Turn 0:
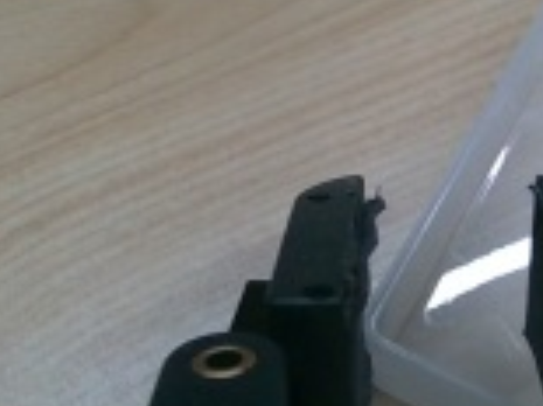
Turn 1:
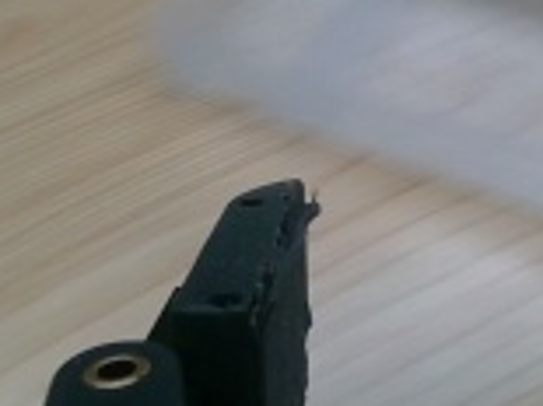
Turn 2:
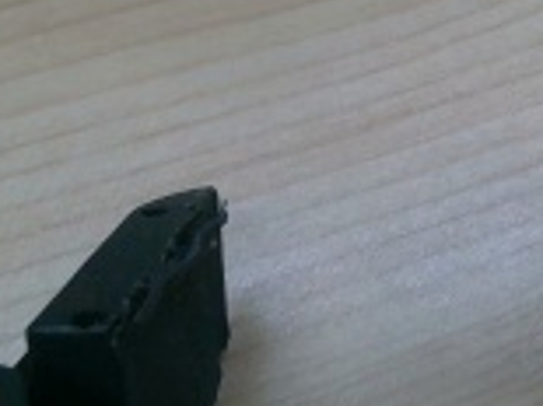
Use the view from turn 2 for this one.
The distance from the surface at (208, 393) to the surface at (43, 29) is 7.8 cm.
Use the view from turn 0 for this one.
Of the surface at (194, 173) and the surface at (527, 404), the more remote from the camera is the surface at (194, 173).
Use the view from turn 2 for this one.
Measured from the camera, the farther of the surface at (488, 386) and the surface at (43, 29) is the surface at (43, 29).
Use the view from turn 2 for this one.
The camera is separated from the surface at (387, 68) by 13.1 cm.
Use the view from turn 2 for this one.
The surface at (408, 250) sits 11.4 cm from the camera.
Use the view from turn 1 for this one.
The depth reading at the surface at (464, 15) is 21.1 cm.
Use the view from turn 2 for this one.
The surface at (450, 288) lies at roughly 11.0 cm from the camera.
